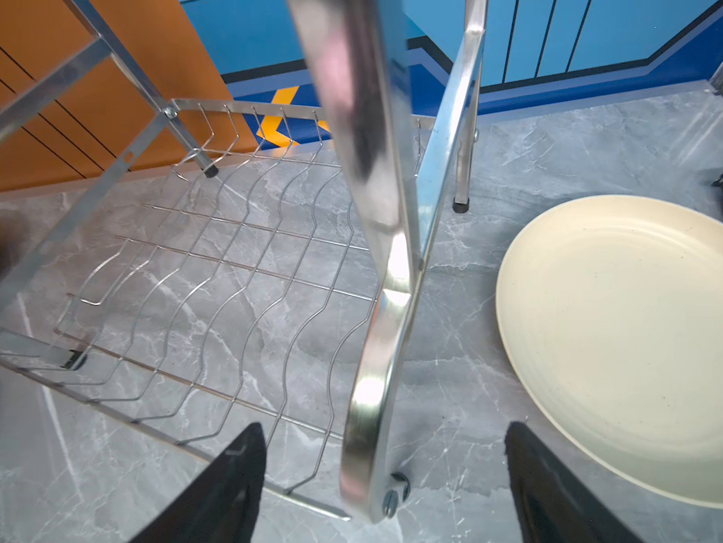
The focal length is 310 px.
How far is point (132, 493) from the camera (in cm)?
22.4
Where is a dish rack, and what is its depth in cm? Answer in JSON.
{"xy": [267, 255], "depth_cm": 31.1}
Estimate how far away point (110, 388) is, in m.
0.27
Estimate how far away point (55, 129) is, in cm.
38.8
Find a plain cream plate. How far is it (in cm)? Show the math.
Position in the image: (665, 336)
Edges: (663, 201), (663, 494)
Apparent size = 494 - 201 = 293 px
Actual size ~ 19.4 cm
Depth = focal length * actual size / apparent size = 310 * 19.4 / 293 = 20.5 cm
